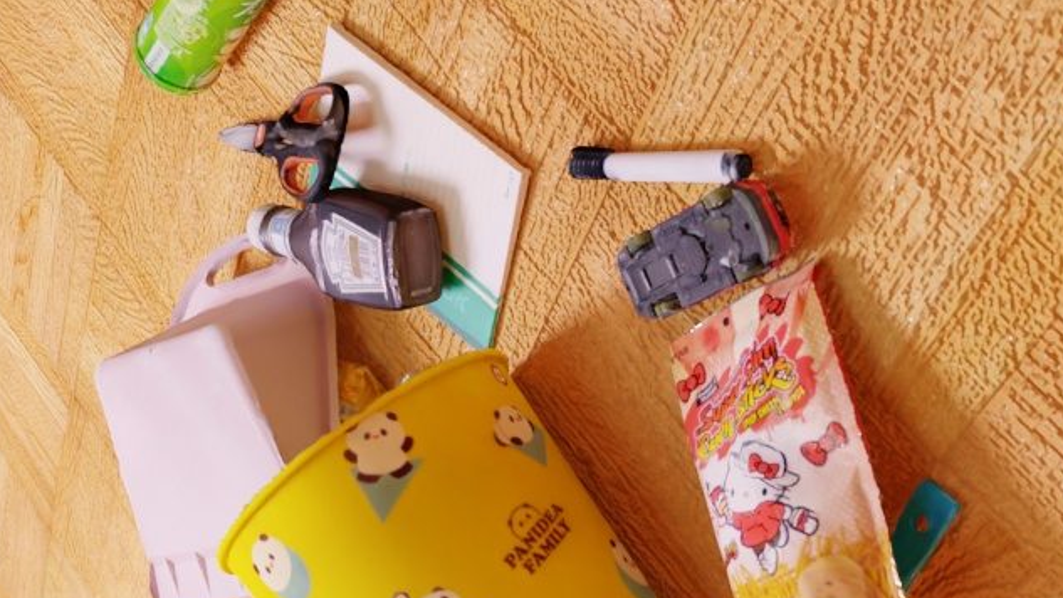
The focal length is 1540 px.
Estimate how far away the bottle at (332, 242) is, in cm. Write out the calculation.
Opposite edges: (247, 229), (442, 261)
True span parallel to the image plane ≈ 14.0 cm
Span in the image = √((442 - 247)² + (261 - 229)²) = 198 px
Depth = focal length · true span / span in the image = 1540 · 14.0 / 198 = 108.9 cm
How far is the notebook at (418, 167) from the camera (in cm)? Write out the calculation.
Opposite edges: (330, 26), (486, 347)
True span parallel to the image plane ≈ 24.4 cm
Span in the image = √((486 - 330)² + (347 - 26)²) = 357 px
Depth = focal length · true span / span in the image = 1540 · 24.4 / 357 = 105.3 cm
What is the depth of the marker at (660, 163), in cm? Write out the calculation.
Opposite edges: (568, 163), (753, 167)
True span parallel to the image plane ≈ 10.3 cm
Span in the image = √((753 - 568)² + (167 - 163)²) = 185 px
Depth = focal length · true span / span in the image = 1540 · 10.3 / 185 = 85.7 cm
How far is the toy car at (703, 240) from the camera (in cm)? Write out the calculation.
Opposite edges: (623, 284), (785, 213)
True span parallel to the image plane ≈ 9.5 cm
Span in the image = √((785 - 623)² + (284 - 213)²) = 177 px
Depth = focal length · true span / span in the image = 1540 · 9.5 / 177 = 82.7 cm
